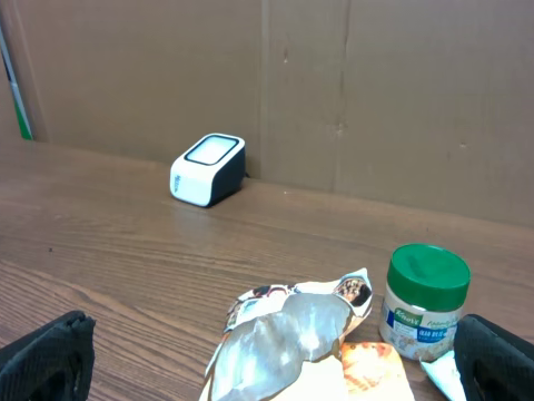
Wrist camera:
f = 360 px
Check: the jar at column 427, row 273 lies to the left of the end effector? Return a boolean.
False

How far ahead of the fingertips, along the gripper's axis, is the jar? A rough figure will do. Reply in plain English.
About 17 cm along the axis.

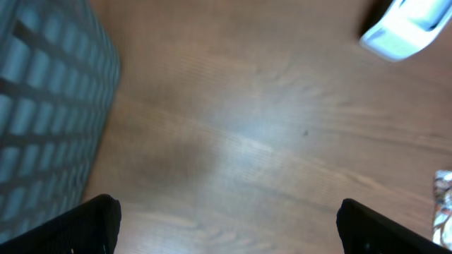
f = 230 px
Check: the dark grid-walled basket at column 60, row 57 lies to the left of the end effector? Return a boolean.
True

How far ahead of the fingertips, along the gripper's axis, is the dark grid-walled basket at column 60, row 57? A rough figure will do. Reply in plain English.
About 13 cm along the axis.

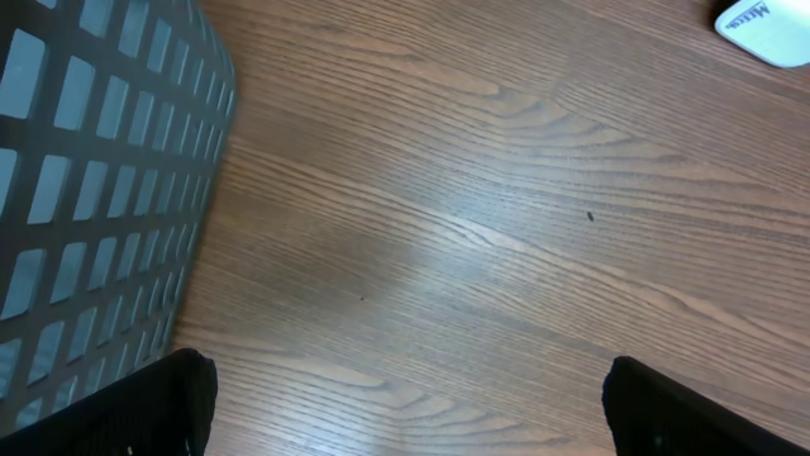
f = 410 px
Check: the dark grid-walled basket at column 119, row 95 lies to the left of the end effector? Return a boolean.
True

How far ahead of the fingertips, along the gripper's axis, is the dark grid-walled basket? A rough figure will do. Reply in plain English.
About 12 cm along the axis.

